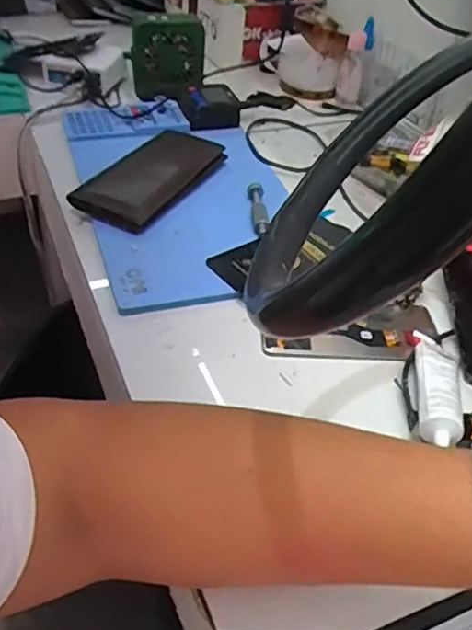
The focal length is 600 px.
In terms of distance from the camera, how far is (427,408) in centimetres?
43.4

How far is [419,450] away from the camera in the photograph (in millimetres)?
308

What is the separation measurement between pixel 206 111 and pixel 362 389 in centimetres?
46.0

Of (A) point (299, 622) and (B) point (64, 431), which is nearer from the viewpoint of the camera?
(B) point (64, 431)

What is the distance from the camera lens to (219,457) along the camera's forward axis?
0.296 m

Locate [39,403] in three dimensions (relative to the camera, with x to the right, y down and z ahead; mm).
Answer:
(-100, 45, 304)

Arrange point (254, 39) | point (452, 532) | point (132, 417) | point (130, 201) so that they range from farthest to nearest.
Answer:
1. point (254, 39)
2. point (130, 201)
3. point (132, 417)
4. point (452, 532)

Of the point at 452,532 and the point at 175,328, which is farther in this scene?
the point at 175,328

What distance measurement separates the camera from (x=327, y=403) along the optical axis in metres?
0.474

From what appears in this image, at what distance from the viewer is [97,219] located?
618 mm

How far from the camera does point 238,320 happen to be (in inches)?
20.65

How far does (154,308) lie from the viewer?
0.531 m

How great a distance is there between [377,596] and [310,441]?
131 mm

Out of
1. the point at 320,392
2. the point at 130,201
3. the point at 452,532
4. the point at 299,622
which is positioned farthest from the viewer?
the point at 130,201

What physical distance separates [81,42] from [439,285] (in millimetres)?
640

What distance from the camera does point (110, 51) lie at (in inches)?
36.03

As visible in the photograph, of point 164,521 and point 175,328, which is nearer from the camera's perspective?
point 164,521

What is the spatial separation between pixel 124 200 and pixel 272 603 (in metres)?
0.422

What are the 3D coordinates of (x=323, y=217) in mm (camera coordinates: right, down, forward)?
(96, -107, 667)

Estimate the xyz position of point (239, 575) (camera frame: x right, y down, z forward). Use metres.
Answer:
(0.002, 0.136, 0.311)

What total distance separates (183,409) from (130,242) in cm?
30.9

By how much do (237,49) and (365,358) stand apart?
2.171ft

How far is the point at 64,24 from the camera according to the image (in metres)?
1.161
